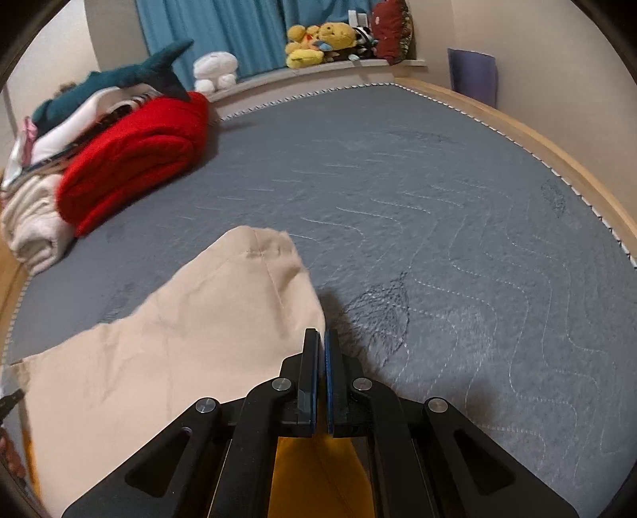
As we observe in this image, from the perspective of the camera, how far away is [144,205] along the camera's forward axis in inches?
21.08

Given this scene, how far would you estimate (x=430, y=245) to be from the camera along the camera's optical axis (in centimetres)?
27.8

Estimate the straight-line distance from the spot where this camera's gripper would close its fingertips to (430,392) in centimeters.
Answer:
12.9

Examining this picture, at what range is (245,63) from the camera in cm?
115.6

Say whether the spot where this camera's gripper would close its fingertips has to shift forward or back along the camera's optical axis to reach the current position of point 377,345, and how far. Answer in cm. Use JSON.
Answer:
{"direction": "forward", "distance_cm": 8.8}

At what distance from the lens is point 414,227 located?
301 mm

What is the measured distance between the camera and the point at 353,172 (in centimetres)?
41.0

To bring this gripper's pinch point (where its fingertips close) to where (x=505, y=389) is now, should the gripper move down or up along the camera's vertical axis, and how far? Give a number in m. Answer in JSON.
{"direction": "down", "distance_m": 0.074}

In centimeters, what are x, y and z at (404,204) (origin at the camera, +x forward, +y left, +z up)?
(33.4, -12.5, 9.4)

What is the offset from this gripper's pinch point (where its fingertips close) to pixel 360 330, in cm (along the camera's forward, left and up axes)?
(10.1, -3.9, -2.2)

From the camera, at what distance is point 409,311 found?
0.232 meters

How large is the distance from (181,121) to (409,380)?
2.437 feet

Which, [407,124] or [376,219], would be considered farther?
[407,124]

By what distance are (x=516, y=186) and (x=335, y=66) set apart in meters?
0.921

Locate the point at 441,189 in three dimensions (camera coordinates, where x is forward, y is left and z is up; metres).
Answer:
(0.342, -0.195, 0.126)

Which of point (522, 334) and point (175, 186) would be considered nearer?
point (522, 334)

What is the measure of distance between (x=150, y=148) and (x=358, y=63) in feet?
3.015

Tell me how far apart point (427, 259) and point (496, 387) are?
6.37 inches

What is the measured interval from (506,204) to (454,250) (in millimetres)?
161

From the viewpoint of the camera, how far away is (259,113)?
2.746 feet

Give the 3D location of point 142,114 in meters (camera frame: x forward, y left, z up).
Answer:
(0.458, 0.505, 0.441)

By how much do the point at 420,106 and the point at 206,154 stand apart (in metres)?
0.711

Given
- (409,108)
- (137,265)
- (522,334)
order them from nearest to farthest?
(522,334)
(137,265)
(409,108)

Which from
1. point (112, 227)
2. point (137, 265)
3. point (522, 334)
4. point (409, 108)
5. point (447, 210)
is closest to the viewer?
point (522, 334)

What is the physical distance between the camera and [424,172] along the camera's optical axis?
0.380 meters

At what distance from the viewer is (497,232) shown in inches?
10.57
